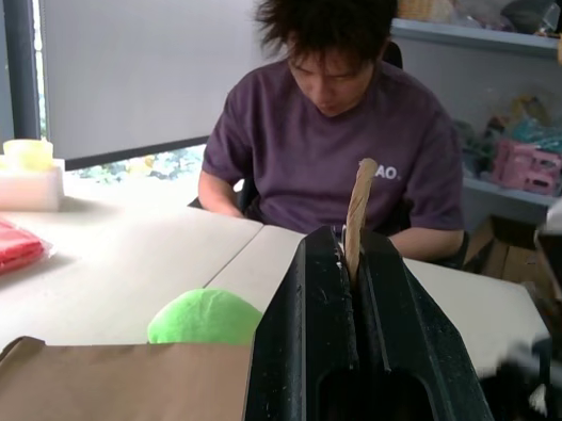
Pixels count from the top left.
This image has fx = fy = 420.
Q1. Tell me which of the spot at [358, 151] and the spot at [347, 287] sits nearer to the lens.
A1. the spot at [347, 287]

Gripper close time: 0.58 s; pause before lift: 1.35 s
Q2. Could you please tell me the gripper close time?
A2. 0.58 s

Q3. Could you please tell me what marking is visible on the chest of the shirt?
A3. There is pale lettering on the chest, with the letters "AO" visible.

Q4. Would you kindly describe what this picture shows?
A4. A dark gripper holds a thin tan stick-like item in front of a white table with a green rounded object on it, while a person in a purple T-shirt sits looking down on the far side.

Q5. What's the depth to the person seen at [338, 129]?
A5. 81.3 centimetres

